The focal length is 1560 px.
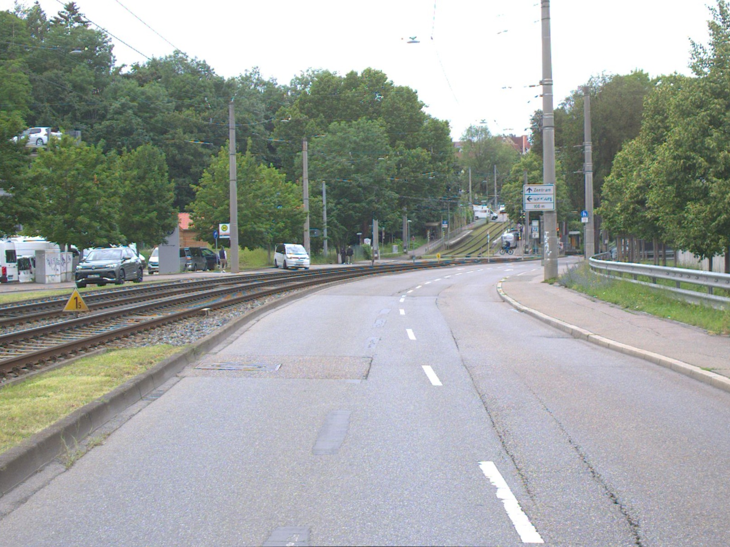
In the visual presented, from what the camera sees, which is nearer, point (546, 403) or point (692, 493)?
point (692, 493)

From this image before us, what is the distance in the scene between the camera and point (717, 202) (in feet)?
120

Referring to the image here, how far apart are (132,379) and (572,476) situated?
644 centimetres

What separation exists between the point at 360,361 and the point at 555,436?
7.91 meters

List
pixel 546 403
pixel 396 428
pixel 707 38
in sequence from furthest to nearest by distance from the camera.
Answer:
1. pixel 707 38
2. pixel 546 403
3. pixel 396 428

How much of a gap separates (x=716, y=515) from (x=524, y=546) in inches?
64.6

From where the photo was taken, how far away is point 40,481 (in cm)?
1006

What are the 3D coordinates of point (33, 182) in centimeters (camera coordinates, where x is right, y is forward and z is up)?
(-1514, 7146, 413)

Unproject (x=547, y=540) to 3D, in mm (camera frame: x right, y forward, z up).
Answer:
(980, 8386, -1425)

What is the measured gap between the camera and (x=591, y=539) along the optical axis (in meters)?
8.41

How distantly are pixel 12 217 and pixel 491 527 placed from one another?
210 ft

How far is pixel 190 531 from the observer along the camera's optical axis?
27.9ft

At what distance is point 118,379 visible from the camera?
16024 mm

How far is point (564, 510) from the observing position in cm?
932

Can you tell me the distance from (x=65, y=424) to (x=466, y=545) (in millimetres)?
4707

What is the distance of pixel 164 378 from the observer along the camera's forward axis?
16307 millimetres

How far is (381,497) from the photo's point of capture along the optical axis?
31.6 ft

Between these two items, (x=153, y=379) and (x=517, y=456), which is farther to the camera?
(x=153, y=379)

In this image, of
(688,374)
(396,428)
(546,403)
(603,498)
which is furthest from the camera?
(688,374)

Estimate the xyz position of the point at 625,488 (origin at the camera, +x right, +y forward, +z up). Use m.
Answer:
(1.71, 10.26, -1.40)

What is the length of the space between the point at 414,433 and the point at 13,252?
68.2 meters

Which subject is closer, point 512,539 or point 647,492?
point 512,539

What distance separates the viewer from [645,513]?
30.4 feet
